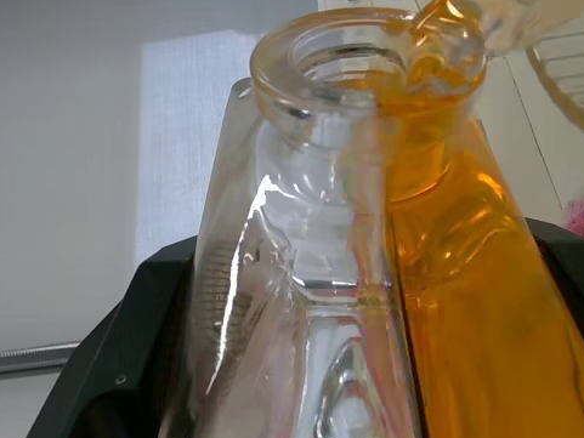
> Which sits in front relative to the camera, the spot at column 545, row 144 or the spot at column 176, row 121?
The spot at column 545, row 144
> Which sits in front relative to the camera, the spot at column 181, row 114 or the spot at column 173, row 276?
The spot at column 173, row 276
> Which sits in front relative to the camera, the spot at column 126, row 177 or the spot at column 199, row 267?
The spot at column 199, row 267
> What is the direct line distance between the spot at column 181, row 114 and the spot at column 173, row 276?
Around 0.846 m
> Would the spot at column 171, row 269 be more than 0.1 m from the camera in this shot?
No
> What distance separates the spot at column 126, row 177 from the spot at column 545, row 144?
Around 0.710 m
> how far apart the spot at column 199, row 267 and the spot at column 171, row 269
Around 0.004 m
